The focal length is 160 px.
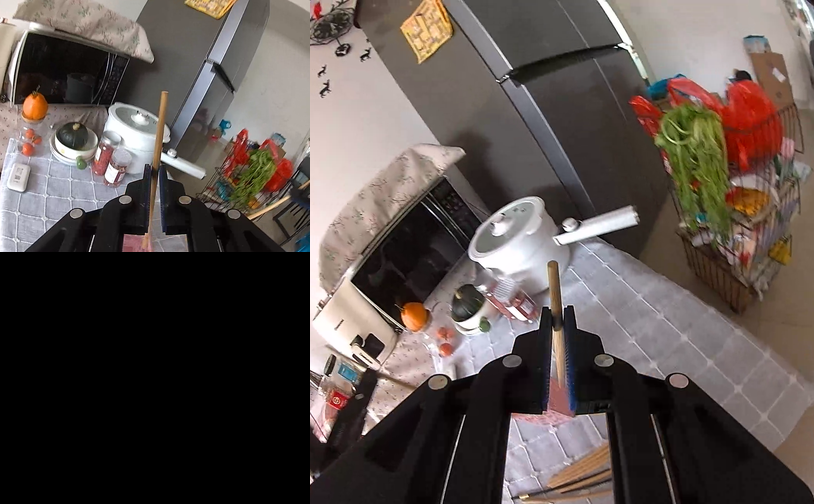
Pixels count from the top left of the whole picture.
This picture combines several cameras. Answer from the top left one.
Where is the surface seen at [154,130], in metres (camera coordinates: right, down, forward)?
(-0.003, 0.014, 0.549)

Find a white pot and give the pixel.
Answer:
[136,135]

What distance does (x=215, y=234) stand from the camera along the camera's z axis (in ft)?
0.18

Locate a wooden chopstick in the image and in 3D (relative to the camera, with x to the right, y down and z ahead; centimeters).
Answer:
(159, 139), at (0.4, 1.1, 12.9)

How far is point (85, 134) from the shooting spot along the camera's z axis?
0.49 meters

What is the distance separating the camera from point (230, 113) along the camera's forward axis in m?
2.69

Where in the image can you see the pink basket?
(136, 251)

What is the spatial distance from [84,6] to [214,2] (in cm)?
60.8

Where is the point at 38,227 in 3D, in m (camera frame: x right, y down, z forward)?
(-0.268, 0.227, 0.225)

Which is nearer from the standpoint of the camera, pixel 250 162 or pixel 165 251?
pixel 165 251

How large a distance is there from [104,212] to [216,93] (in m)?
0.83

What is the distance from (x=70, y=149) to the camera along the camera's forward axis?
417 mm

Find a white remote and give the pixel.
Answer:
(18, 173)

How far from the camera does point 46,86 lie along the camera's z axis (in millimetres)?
438

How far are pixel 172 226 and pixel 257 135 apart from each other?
295.5cm

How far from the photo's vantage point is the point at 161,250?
1.047 feet

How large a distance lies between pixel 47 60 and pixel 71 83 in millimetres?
144

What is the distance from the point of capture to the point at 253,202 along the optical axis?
49.7 cm

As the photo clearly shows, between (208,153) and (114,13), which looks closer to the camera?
(114,13)

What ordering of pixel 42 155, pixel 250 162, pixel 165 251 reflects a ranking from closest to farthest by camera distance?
pixel 165 251 < pixel 42 155 < pixel 250 162

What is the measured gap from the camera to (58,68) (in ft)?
1.45

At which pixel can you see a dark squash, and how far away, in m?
[73, 139], 0.443 m
